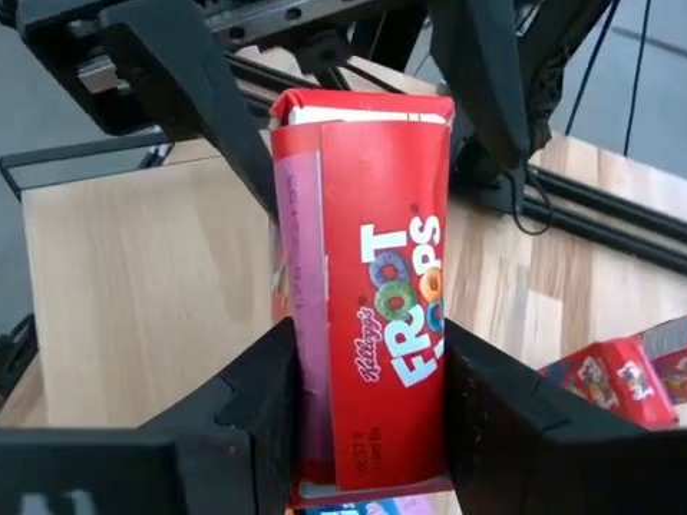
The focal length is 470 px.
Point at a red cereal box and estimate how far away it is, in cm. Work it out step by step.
Location: (372, 286)
Opposite edges: (290, 290), (442, 291)
Apparent span = √((442 - 290)² + (291 - 290)²) = 152 px
Actual span ≈ 2.7 cm
Distance from the camera = focal length · actual span / apparent span = 470 · 2.7 / 152 = 8.3 cm
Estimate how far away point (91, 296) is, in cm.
30.0
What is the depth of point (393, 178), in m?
0.079
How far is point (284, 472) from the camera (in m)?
0.085
